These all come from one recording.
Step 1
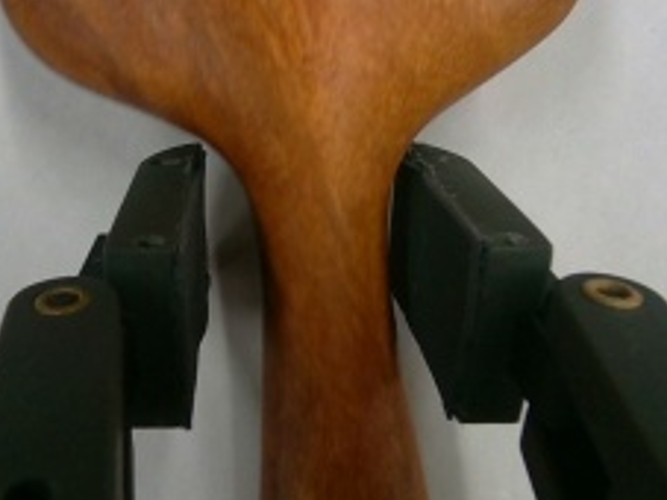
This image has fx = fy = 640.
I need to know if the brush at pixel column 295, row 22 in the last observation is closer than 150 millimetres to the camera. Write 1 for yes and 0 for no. 1
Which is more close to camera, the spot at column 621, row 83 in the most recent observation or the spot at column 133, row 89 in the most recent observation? the spot at column 133, row 89 in the most recent observation
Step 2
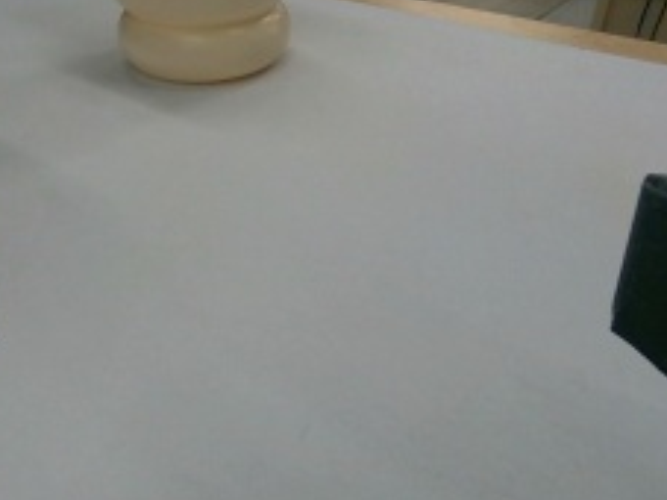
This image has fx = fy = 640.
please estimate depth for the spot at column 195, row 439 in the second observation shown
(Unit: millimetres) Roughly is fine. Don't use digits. one hundred seventy millimetres
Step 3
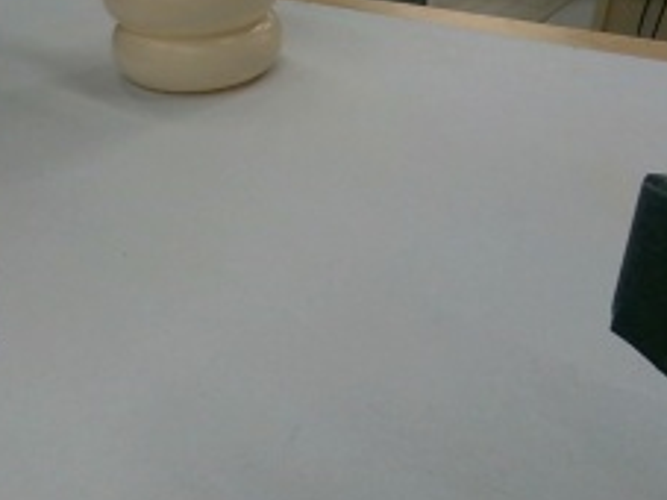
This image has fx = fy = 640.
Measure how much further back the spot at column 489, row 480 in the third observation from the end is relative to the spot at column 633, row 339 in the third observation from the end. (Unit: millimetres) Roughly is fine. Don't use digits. forty-seven millimetres
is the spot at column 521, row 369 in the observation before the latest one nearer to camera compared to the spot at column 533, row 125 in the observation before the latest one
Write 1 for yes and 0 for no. 1
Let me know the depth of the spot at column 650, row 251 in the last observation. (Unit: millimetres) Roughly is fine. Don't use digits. eighty-nine millimetres
